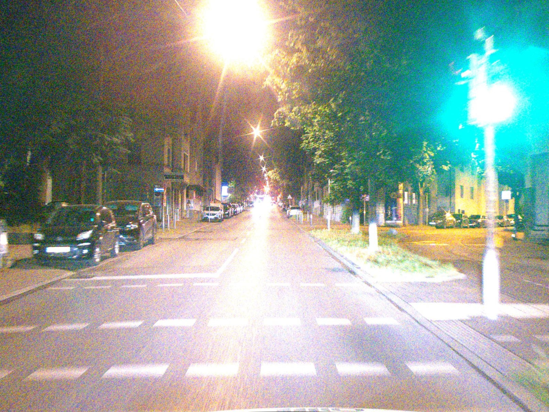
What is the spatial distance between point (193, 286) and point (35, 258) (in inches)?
316

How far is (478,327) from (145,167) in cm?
4092

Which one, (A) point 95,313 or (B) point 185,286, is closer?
(A) point 95,313

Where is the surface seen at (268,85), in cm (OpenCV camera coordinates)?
(-20, -371, 1792)

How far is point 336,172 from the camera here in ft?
83.3

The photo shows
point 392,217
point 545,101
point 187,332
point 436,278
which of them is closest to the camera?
point 187,332

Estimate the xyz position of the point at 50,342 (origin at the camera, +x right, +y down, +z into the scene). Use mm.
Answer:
(-2606, 1512, 6556)

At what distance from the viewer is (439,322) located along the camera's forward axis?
7142 mm

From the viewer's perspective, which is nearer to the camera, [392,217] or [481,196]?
[392,217]

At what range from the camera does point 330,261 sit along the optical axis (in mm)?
15356

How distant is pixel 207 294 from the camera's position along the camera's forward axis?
9504mm

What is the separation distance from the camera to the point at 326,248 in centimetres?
2019

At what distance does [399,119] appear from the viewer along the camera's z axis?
13612mm

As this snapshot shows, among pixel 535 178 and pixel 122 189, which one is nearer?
pixel 535 178

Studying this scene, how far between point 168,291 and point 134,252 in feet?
30.6

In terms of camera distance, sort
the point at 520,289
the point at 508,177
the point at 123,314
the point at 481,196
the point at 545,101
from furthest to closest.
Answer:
the point at 481,196 → the point at 508,177 → the point at 545,101 → the point at 520,289 → the point at 123,314

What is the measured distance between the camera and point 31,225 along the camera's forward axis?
22.3 m

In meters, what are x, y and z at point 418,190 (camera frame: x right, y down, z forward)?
(12.68, -1.31, 48.32)

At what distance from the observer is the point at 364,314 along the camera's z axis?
25.6 ft

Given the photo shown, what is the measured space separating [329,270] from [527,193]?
15.4 metres

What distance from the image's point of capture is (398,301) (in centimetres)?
860

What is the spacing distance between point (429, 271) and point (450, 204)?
188ft

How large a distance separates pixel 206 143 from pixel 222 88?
42032mm
